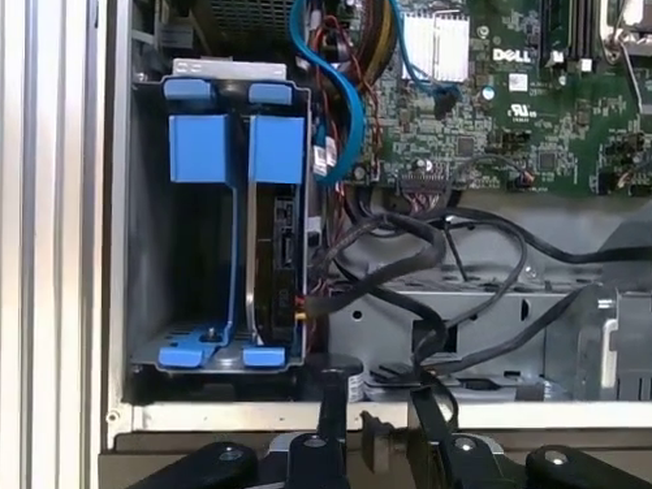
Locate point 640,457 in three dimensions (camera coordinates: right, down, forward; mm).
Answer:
(126, 85, 200)

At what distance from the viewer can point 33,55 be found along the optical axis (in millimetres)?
341

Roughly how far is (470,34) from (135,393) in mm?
299

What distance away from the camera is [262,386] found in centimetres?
20.4

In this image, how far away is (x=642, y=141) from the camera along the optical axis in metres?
0.34

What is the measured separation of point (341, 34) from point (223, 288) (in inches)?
6.89

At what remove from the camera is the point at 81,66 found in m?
0.34

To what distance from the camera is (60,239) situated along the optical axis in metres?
0.34

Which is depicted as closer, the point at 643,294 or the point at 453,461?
the point at 453,461

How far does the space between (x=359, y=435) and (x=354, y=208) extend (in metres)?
0.18

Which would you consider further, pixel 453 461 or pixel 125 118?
pixel 125 118

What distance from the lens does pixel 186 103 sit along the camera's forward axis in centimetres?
20.2

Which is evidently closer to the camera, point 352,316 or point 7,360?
point 7,360

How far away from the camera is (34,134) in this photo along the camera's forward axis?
34.0 cm

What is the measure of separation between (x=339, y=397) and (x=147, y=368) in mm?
88

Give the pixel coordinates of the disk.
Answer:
[279,246]

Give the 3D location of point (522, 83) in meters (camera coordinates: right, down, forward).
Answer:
(0.133, -0.109, 0.346)

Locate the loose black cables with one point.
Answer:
(426,262)

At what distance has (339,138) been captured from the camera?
0.29 meters
